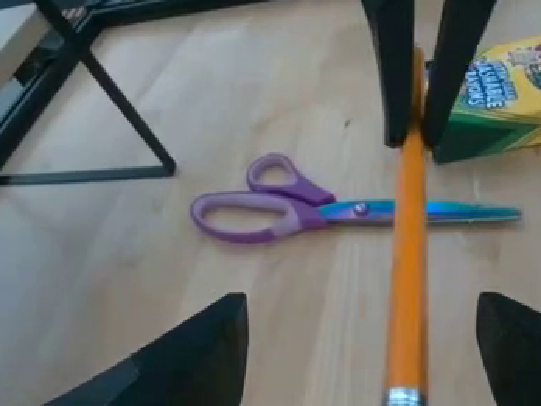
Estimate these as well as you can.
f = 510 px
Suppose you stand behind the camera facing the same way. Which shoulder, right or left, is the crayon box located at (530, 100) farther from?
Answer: left
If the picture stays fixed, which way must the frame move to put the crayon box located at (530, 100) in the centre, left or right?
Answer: right
